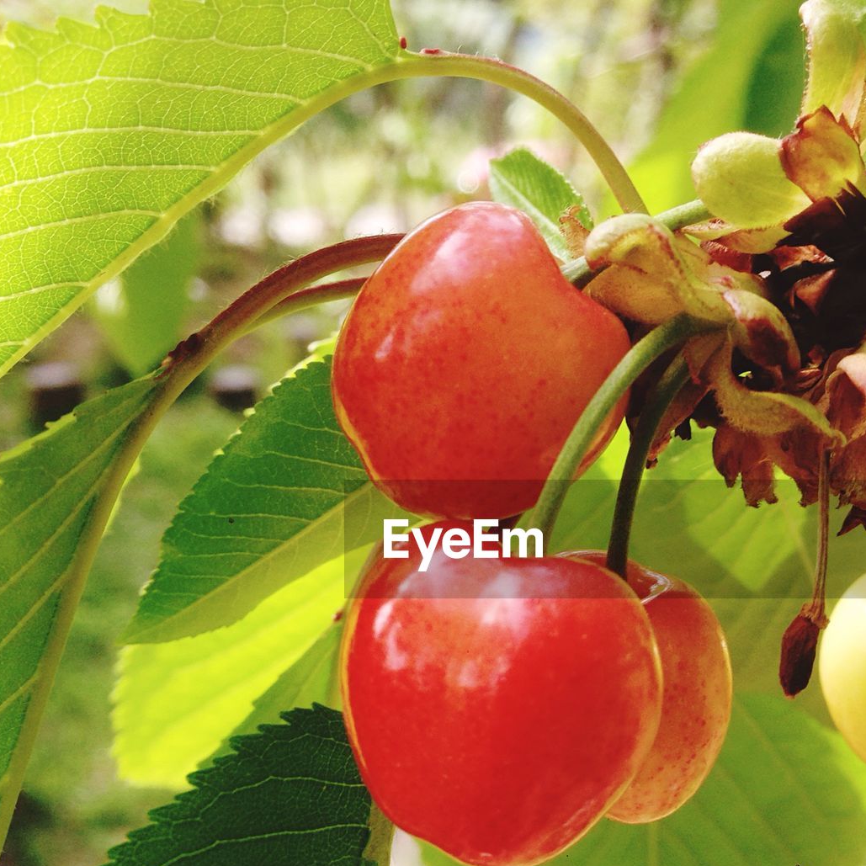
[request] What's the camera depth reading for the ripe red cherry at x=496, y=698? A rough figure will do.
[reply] Looks like 10 cm.
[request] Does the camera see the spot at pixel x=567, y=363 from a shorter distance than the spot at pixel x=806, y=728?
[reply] yes
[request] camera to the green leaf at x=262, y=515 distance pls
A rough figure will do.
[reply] It's roughly 13 cm from the lens.
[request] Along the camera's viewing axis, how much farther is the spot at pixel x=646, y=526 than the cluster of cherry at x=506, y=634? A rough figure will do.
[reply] It's 5 cm farther away.
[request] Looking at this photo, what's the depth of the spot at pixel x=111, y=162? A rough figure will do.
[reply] Maybe 12 cm.
